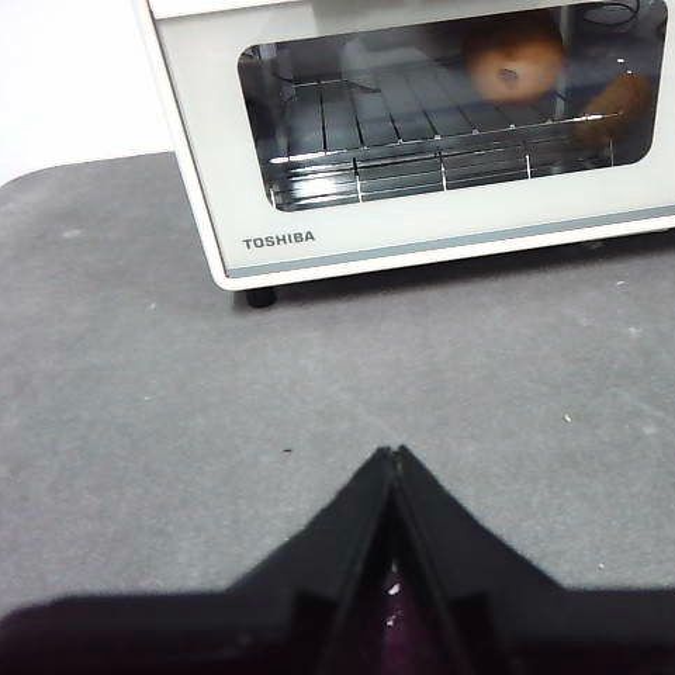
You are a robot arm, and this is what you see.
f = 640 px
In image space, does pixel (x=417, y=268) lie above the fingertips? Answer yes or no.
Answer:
yes
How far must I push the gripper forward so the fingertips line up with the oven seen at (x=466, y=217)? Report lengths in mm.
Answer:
280 mm
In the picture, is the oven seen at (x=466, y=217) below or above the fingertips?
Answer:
above
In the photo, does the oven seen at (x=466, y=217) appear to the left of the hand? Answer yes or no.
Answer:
no
